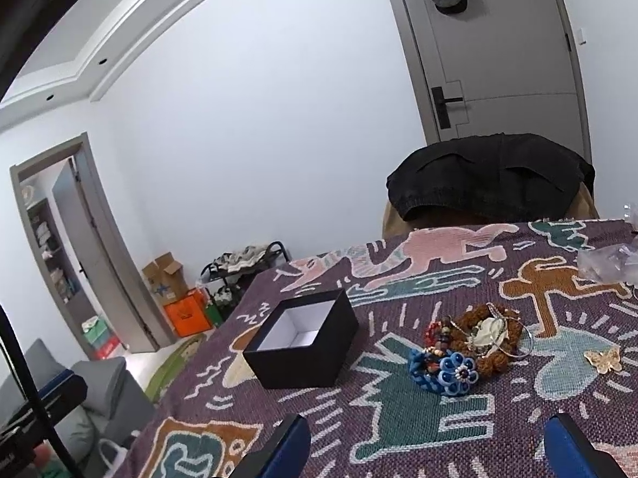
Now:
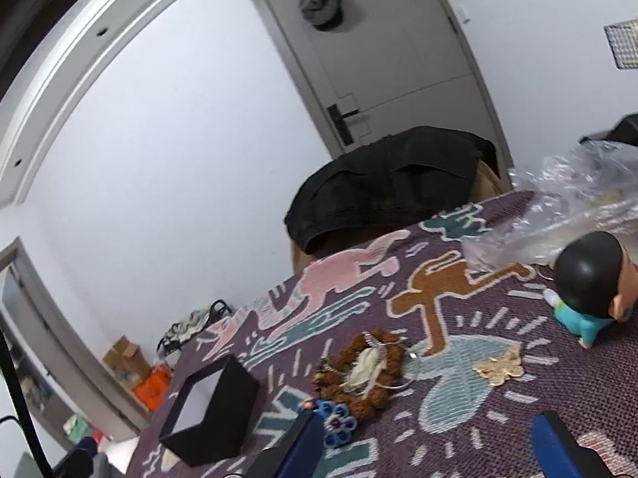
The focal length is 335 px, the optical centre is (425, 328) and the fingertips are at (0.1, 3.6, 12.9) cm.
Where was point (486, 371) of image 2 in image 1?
[595, 361]
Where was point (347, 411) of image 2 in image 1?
[473, 365]
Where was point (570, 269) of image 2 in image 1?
out of view
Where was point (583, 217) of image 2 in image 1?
out of view
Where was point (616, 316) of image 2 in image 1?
out of view
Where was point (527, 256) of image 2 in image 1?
[636, 279]
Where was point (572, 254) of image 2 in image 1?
out of view
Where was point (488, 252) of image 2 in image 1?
[604, 267]
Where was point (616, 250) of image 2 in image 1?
out of view
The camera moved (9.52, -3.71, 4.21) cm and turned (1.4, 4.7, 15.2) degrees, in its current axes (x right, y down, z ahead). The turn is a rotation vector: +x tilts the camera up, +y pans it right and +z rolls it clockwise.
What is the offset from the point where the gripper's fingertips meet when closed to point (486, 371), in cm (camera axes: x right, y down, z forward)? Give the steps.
In image 1: (595, 361)
Lens distortion: too large to triangulate
Estimated depth ≈ 27.3 cm
Right of the camera ≈ 5.1 cm
Down from the camera ≈ 3.6 cm
From the fingertips = (right, down, depth) - fingertips = (5.1, 3.6, 27.3) - (0.1, 3.6, 12.9) = (5.0, 0.0, 14.4) cm
If I closed now, would that point be between the fingertips? no
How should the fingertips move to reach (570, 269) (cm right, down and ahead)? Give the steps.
In image 1: out of view, so can't triangulate
Estimated depth ≈ 21.7 cm
Right of the camera ≈ 10.2 cm
Down from the camera ≈ -4.2 cm
From the fingertips = (right, down, depth) - fingertips = (10.2, -4.2, 21.7) - (0.1, 3.6, 12.9) = (10.1, -7.8, 8.8) cm
If I closed now, would that point be between the fingertips? no
